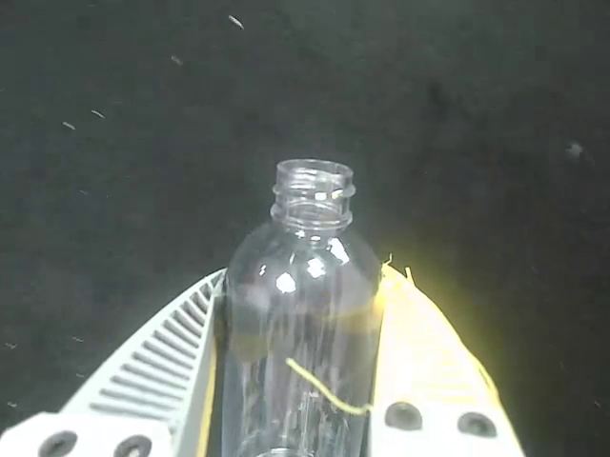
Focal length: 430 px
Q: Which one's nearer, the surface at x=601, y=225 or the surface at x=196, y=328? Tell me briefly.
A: Looks like the surface at x=196, y=328.
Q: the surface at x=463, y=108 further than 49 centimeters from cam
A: nope
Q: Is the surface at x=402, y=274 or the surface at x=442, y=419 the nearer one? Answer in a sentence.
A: Pretty sure it's the surface at x=442, y=419.
